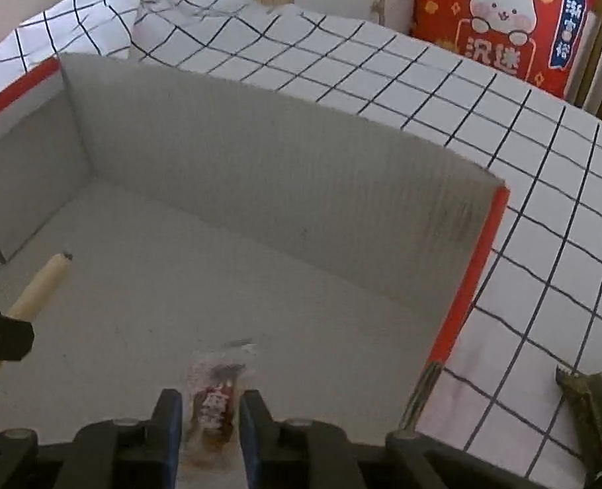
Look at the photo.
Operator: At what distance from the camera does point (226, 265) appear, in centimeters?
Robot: 29.5
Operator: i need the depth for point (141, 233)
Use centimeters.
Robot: 31.2
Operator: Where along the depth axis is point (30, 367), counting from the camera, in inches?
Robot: 9.7
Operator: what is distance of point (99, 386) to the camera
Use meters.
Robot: 0.242
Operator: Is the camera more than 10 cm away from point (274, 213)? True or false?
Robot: true
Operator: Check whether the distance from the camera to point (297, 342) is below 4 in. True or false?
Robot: false
